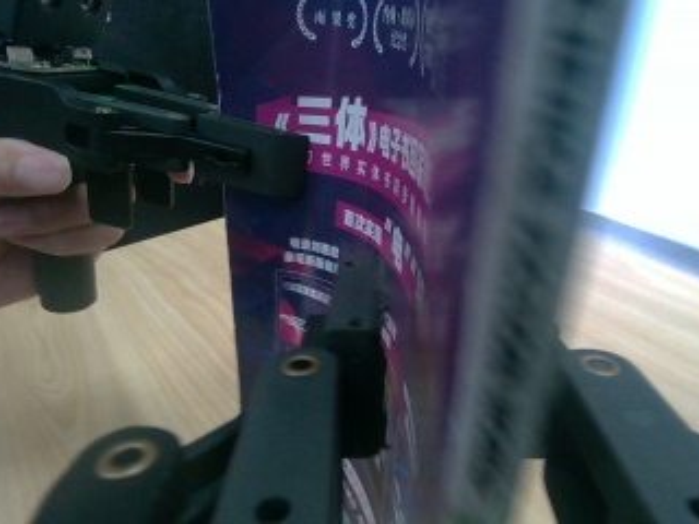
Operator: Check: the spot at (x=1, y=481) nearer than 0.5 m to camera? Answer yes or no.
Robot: yes
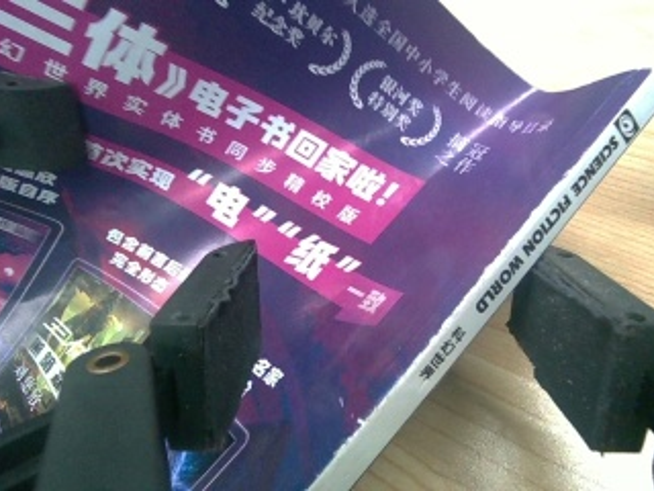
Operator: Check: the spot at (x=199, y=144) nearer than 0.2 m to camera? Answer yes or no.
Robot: yes
